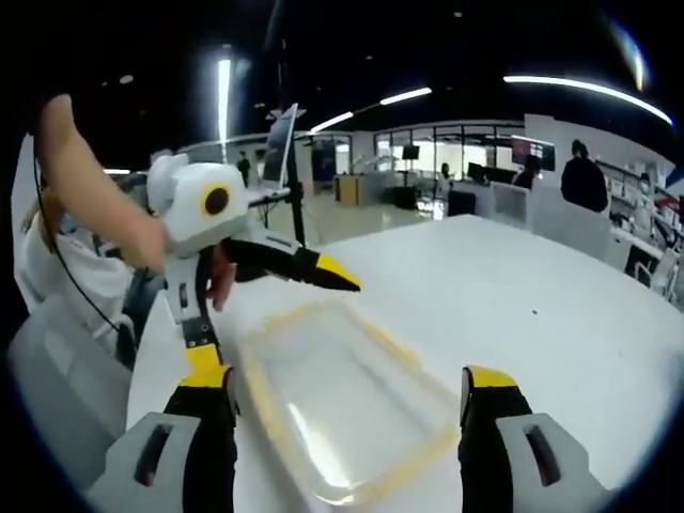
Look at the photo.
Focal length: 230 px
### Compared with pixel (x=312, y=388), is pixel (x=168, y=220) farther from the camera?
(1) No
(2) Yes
(1) No

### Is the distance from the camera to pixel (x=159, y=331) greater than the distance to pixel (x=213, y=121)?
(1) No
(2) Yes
(1) No

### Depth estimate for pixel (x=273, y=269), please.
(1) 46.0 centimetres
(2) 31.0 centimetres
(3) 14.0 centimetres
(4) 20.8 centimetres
(4) 20.8 centimetres

